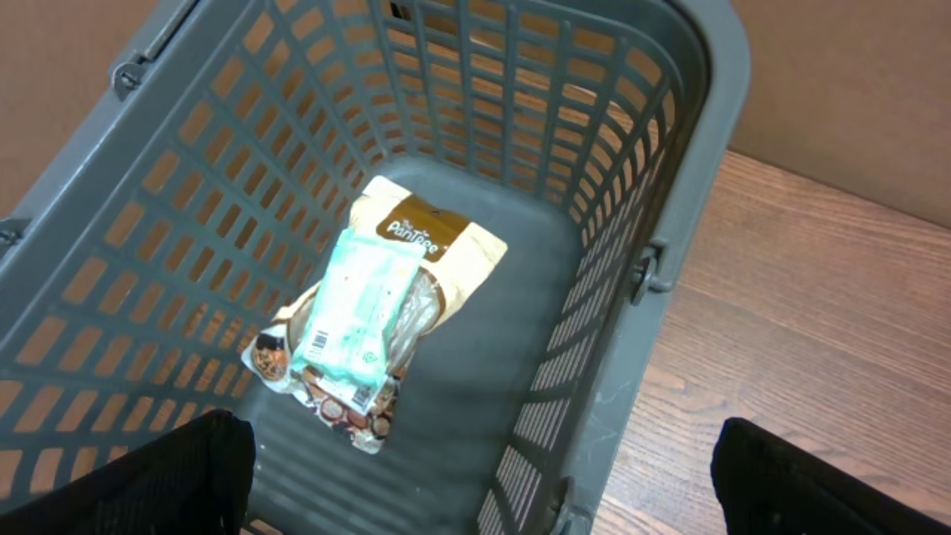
Side of the gripper the grey basket at column 543, row 110 is on (as seen in the image): right
To line up with the gripper, the pale blue packet should be shifted sideways, as seen in the image, to the right.
The vertical direction in the image that takes the gripper away from the grey basket at column 543, row 110 is down.
